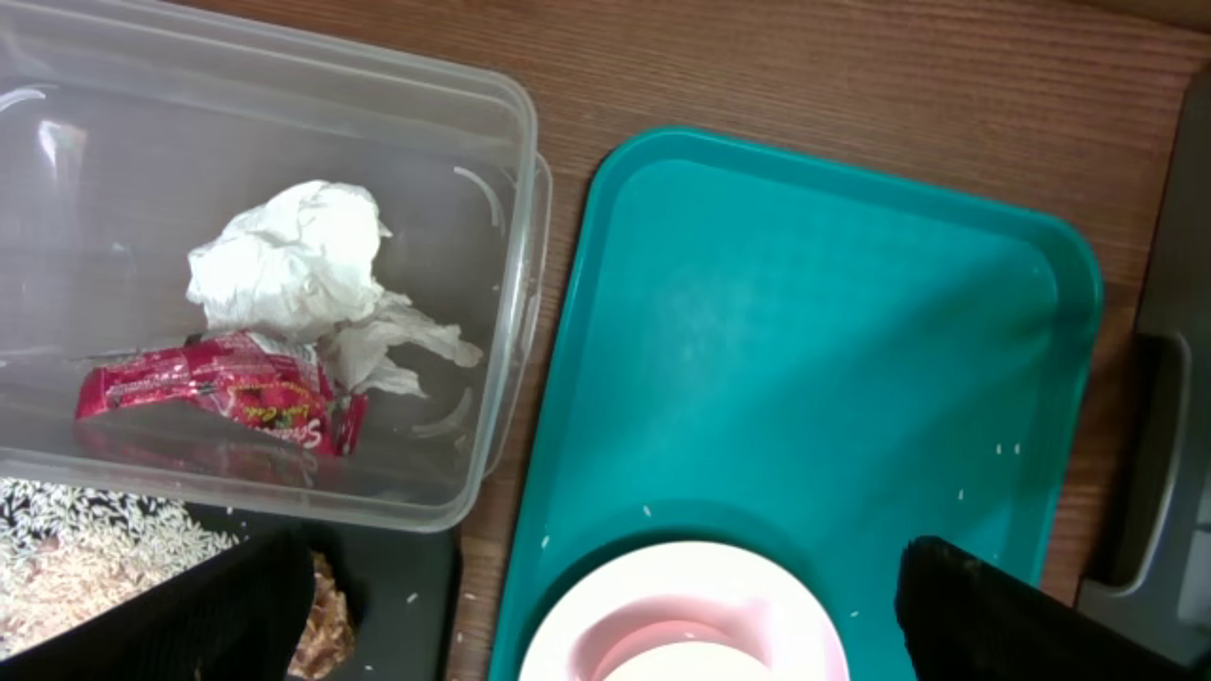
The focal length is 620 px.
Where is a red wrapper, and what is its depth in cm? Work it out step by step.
Position in the image: (254, 379)
Edges: (106, 366), (336, 400)
Apparent size = √((336 - 106)² + (400 - 366)²) = 232 px
Real size ≈ 11.2 cm
Depth = focal length · real size / apparent size = 620 · 11.2 / 232 = 29.9 cm
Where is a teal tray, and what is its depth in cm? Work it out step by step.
Position in the image: (829, 322)
Edges: (545, 394), (1054, 503)
Apparent size = √((1054 - 545)² + (503 - 394)²) = 521 px
Real size ≈ 30.6 cm
Depth = focal length · real size / apparent size = 620 · 30.6 / 521 = 36.4 cm
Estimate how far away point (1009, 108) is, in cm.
36.3
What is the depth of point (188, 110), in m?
0.326
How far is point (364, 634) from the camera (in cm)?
34.3
